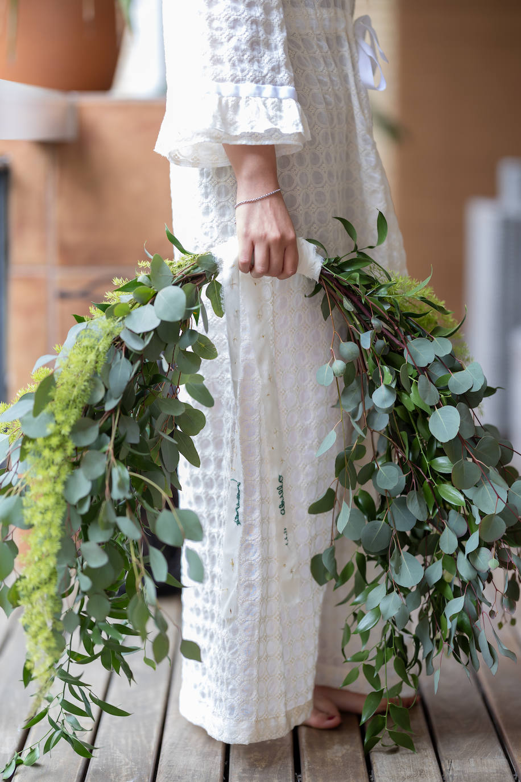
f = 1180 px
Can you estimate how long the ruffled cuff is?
0.2 m.
